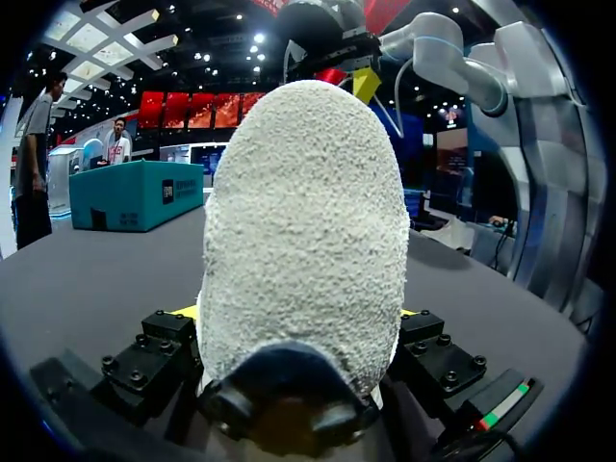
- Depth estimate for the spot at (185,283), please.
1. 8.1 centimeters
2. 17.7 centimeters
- 2.
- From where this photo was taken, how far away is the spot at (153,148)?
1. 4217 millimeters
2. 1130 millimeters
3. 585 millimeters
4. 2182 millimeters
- 1.
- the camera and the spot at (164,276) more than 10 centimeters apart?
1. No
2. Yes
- 2.
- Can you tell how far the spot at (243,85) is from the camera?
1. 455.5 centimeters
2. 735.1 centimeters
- 1.
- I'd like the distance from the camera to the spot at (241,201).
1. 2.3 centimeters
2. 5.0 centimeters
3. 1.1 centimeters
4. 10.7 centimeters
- 2.
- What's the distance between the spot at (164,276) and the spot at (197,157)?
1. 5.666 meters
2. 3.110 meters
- 1.
